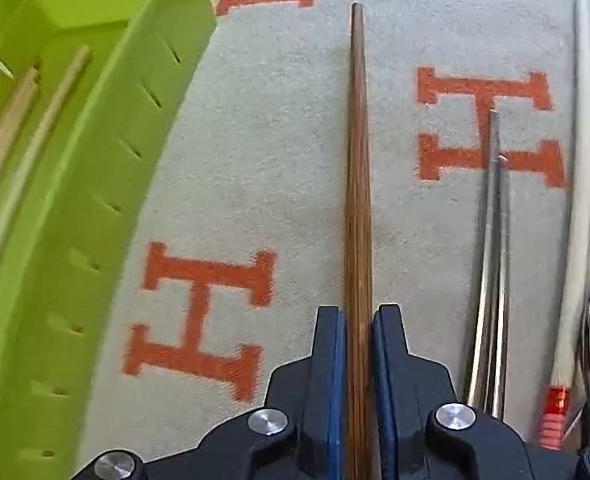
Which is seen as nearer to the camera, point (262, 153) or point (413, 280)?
point (413, 280)

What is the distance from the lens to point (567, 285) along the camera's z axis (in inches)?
4.81

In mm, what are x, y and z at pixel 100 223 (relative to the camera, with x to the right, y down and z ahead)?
(-61, -4, 146)

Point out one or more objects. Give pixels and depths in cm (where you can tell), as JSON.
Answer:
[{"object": "green tray", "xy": [164, 35], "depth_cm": 15.9}, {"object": "dark brown chopstick", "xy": [357, 164], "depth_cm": 15.1}, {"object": "red band", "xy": [557, 417]}]

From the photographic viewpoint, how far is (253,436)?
7.9cm

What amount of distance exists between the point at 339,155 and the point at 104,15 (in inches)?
5.69

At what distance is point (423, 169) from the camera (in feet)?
0.481

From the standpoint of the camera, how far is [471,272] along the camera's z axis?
0.132m

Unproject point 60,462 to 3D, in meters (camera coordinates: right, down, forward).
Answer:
(-0.076, 0.071, 0.133)

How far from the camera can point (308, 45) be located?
0.582ft

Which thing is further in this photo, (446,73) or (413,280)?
(446,73)

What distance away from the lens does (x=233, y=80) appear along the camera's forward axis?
0.181 m

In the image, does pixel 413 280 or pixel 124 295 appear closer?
pixel 413 280

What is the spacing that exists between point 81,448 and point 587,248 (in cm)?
17.0

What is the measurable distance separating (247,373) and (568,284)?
0.310 feet

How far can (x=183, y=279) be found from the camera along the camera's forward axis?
15.5 cm

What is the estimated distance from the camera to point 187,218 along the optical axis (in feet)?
0.535

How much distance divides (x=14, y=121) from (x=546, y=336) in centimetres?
23.0
